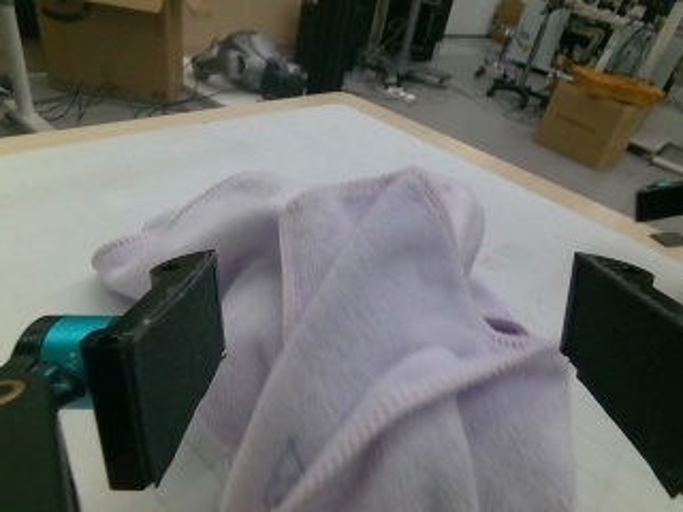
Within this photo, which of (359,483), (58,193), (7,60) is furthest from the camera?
(7,60)

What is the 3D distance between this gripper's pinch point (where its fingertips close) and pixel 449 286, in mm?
35

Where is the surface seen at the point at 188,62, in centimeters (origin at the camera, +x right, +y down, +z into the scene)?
(-79.1, -100.3, 240.6)

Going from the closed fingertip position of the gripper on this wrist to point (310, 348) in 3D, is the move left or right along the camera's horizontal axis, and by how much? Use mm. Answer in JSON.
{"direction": "left", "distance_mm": 20}

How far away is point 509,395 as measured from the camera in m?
0.128

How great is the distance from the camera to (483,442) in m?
0.124

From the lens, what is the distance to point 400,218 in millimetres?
144

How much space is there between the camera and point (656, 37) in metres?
2.816

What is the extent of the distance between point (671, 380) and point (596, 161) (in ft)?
9.155

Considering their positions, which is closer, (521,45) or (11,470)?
(11,470)

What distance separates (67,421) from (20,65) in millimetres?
1896

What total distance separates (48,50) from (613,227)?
2.293m

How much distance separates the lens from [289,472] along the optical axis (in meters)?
0.120

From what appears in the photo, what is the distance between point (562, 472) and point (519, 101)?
12.320 ft

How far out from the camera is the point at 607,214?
18.90 inches

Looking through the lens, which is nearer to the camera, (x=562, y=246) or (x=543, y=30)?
(x=562, y=246)

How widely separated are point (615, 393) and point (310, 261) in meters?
0.088

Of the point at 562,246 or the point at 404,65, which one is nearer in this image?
the point at 562,246

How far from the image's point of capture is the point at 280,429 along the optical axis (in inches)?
4.78

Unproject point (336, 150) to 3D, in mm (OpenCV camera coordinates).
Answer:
(-5, -102, 446)

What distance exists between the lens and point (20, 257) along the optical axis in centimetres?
24.9

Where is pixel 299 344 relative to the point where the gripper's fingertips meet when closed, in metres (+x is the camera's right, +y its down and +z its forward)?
(-0.023, 0.017, 0.013)

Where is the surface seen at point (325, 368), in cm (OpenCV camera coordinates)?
(-0.4, 3.0, 12.4)

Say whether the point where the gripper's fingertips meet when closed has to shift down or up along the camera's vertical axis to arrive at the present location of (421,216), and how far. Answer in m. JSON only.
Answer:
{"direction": "up", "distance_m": 0.020}

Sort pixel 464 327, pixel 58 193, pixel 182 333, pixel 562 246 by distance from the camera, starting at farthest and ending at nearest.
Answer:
pixel 562 246 > pixel 58 193 > pixel 464 327 > pixel 182 333

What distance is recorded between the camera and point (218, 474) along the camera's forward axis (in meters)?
0.173
